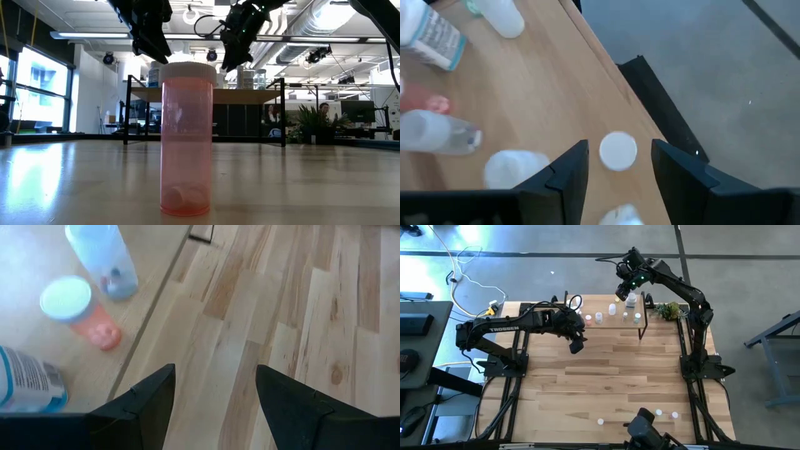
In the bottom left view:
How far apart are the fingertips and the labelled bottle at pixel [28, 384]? ~105 mm
